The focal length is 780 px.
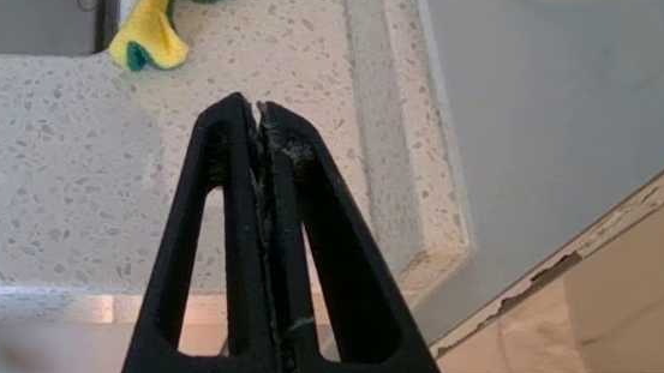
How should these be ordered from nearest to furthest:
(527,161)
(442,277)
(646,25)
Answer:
(646,25)
(527,161)
(442,277)

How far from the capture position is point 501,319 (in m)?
0.27

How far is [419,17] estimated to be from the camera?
0.31 m

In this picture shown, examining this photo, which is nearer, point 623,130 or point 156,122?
point 623,130

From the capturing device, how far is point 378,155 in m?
0.31

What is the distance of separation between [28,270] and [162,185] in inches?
2.36

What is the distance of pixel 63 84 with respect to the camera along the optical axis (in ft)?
0.99

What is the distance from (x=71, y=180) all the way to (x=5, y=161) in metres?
0.03

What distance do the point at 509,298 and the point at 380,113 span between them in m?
0.09

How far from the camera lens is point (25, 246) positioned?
27.5 centimetres

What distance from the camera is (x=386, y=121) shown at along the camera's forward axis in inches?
12.10

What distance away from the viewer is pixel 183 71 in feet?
1.04

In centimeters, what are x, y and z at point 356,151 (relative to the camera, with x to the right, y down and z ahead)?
(0.9, -1.5, 32.6)

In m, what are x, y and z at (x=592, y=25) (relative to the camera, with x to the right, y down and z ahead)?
(0.065, -0.041, 0.212)

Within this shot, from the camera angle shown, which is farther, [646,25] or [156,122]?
[156,122]

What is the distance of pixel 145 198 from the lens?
0.957ft

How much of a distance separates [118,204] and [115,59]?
6.1 centimetres

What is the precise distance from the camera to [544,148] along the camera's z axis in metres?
0.23

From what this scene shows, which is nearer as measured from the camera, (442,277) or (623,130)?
(623,130)

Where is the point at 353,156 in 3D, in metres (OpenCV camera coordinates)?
(0.008, -0.013, 0.324)

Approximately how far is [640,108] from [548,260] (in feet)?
0.18

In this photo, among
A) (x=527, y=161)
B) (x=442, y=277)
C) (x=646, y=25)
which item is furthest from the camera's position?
(x=442, y=277)
